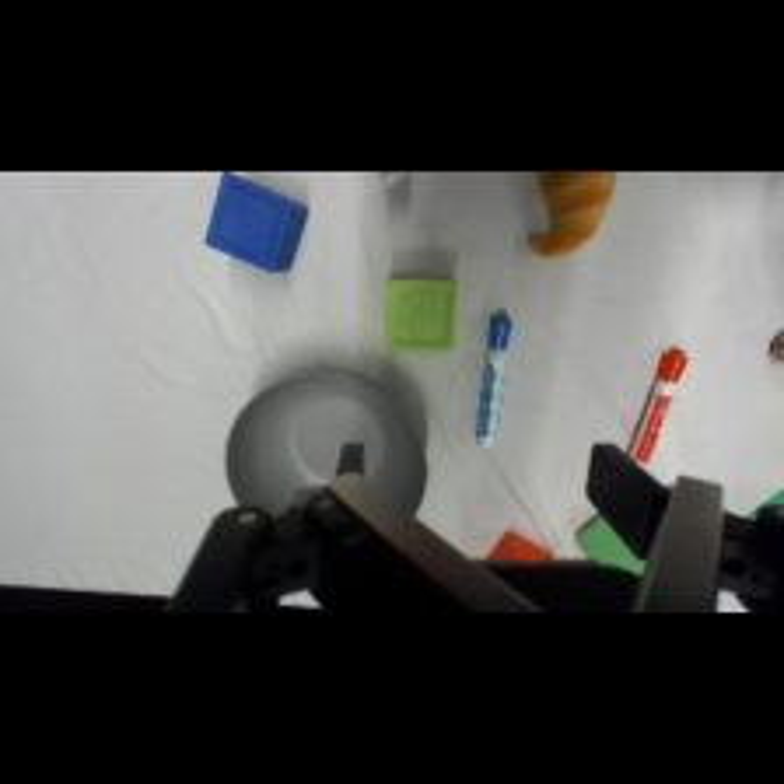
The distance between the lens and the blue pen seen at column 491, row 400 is 385 mm.
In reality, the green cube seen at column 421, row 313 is 55 mm wide.
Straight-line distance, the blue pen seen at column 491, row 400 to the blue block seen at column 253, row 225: 245 mm.
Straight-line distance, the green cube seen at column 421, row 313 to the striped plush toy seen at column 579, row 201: 145 mm.
